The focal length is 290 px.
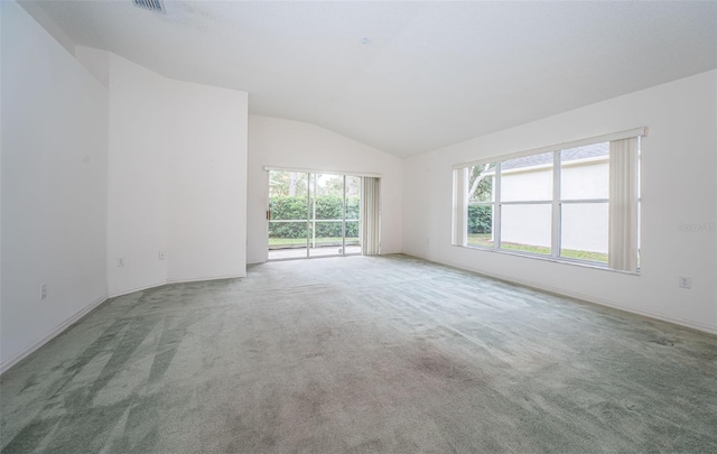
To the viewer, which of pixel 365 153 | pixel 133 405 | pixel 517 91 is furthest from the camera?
pixel 365 153

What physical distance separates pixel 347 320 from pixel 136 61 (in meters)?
4.37

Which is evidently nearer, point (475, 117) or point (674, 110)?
point (674, 110)

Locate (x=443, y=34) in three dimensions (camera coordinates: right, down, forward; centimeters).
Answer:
(88, -201, 299)

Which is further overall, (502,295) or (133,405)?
(502,295)

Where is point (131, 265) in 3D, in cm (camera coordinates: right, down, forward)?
(-309, 52, 390)

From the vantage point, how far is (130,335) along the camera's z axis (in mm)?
2598

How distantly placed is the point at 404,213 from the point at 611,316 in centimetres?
499

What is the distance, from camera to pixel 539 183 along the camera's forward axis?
4.59m

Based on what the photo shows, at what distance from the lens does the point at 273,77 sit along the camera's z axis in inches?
171

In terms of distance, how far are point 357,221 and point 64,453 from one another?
259 inches

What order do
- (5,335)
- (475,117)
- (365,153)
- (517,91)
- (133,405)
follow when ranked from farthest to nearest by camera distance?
(365,153)
(475,117)
(517,91)
(5,335)
(133,405)

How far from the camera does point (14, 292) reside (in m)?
2.11

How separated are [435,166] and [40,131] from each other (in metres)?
6.07

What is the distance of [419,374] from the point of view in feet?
6.63

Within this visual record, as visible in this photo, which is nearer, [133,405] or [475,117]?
[133,405]

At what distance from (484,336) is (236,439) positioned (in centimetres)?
214

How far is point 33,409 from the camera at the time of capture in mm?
1599

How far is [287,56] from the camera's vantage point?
3715mm

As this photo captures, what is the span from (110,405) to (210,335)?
977 mm

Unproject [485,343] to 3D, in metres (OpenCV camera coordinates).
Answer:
(1.11, 1.02, 2.50)

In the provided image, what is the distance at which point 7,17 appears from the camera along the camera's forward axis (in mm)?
2041

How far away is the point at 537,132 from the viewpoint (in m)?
4.37
